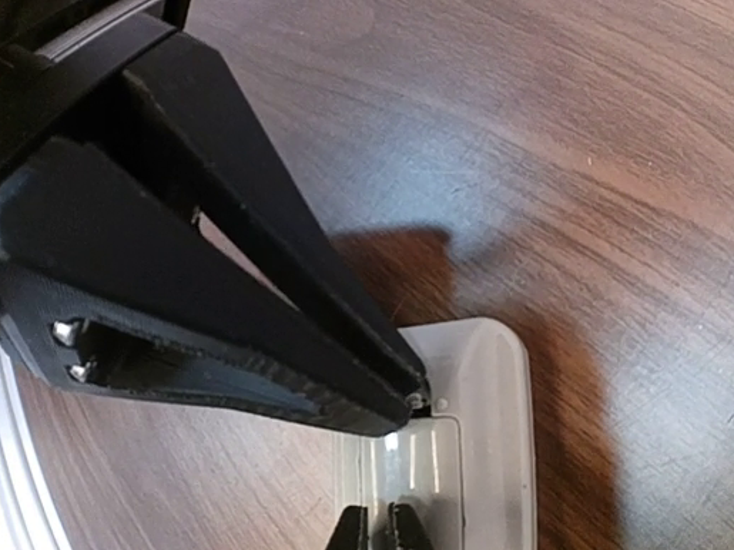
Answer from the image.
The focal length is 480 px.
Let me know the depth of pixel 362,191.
15.1 centimetres
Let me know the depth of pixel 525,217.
12.4 centimetres
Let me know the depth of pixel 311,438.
13.7 centimetres
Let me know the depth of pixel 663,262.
10.4 centimetres
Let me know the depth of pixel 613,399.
10.2 centimetres
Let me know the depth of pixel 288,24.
19.6 centimetres
